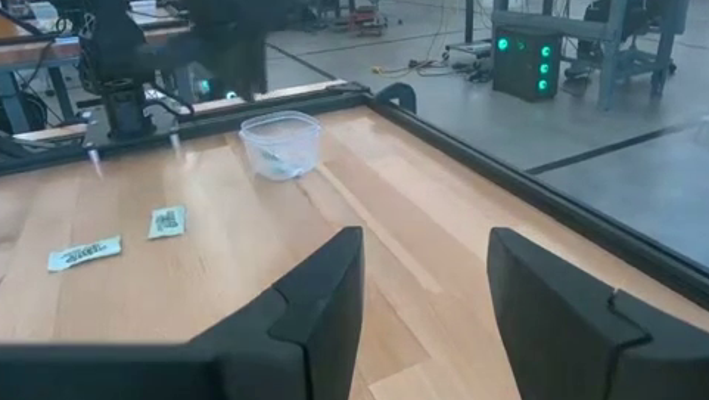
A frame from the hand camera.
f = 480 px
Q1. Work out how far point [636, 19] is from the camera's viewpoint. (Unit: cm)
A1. 308.6 centimeters

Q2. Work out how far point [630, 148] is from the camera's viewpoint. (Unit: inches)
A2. 99.2 inches

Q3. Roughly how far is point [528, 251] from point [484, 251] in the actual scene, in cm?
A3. 33.9 centimeters

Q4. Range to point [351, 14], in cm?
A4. 468.1 centimeters

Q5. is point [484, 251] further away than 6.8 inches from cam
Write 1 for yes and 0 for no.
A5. 1

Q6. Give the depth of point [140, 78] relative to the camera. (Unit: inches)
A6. 26.8 inches

